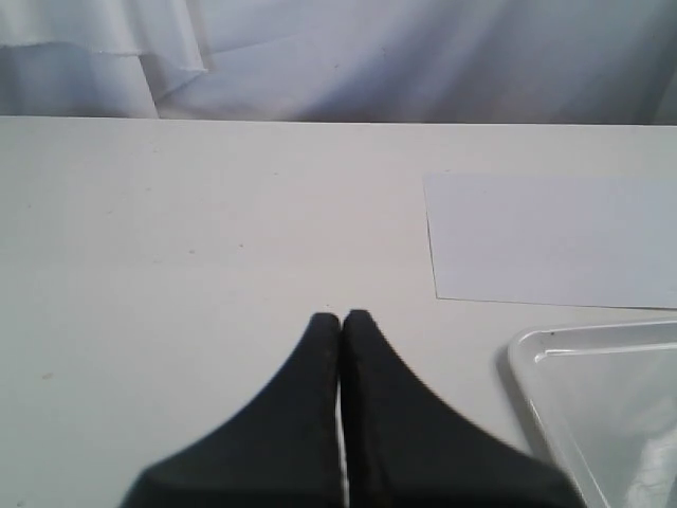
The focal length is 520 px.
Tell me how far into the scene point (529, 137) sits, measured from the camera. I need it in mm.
679

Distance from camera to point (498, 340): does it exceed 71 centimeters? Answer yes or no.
No

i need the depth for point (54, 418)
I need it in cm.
34.3

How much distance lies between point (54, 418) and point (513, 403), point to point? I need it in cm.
29.9

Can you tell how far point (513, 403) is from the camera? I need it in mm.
341

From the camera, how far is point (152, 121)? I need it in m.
0.752

